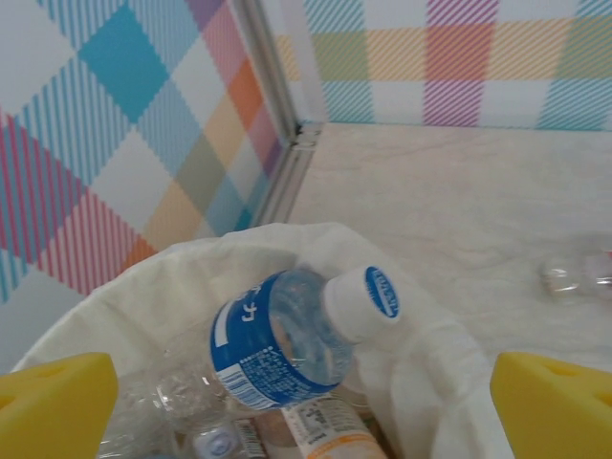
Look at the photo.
1. Need depth of the metal post located at (290,143) from the camera.
29.2 inches
2. What's the depth of the point at (202,265) in this frame?
9.3 inches
3. How much farther from the camera is the orange label located at (330,430) than the blue-labelled plastic bottle located at (282,345)?
1.3 inches
4. Of the two, the white liner located at (240,251) and the point at (481,187), which one is farther back?
the point at (481,187)
5. What is the distance between the metal post located at (290,143) and the white liner located at (240,251), measured point to point?
21.6 inches
